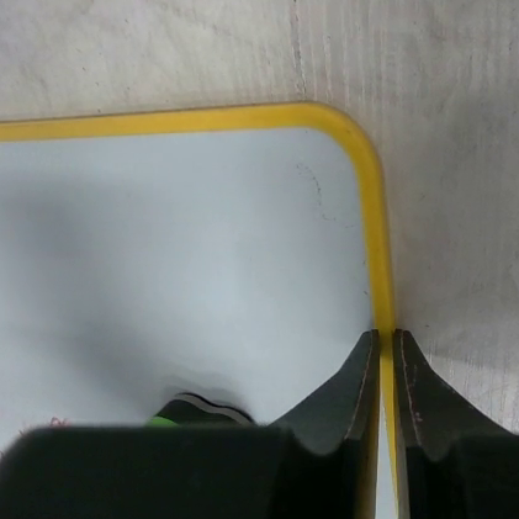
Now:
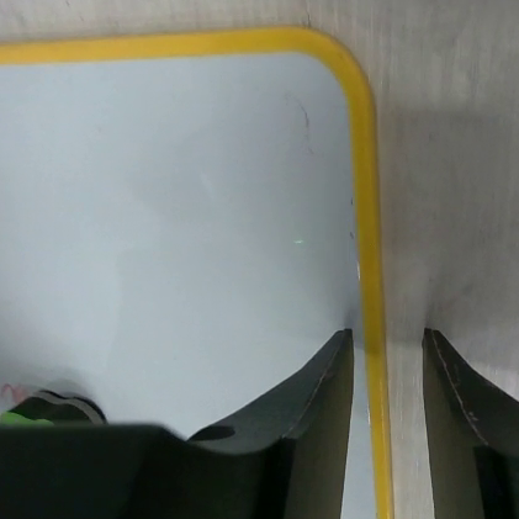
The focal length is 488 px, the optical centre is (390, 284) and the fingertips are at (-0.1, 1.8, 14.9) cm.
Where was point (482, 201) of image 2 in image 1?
[474, 255]
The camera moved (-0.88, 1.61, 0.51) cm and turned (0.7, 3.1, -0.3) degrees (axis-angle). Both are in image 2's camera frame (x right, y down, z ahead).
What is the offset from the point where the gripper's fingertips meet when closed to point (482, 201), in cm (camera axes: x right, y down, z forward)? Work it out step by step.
In image 1: (474, 255)
Lens distortion: small
Without the rotation = (474, 255) rotated by (-0.7, -3.1, 0.3) degrees = (447, 262)
Disparity in y = 262 - 201 = 61 px
Pixels from centre = 262 - 284 = -22 px
Depth = (focal length * move down - pixels from centre * move ahead) / disparity = (488 * 1.61 - (-22) * 0.51) / 61 = (785.68 - (-11.22)) / 61 = 796.9 / 61 = 13.1 cm
Right of the camera = (x - centre x) * depth / focal length = (482 - 390) * 13.1 / 488 = 2.5 cm
Down from the camera = (y - centre y) * depth / focal length = (201 - 284) * 13.1 / 488 = -2.2 cm
Offset = (right, down, depth) - fingertips = (2.5, -2.2, 13.1) - (-0.1, 1.8, 14.9) = (2.6, -4.0, -1.8) cm
Would the fingertips close on that exact spot? no
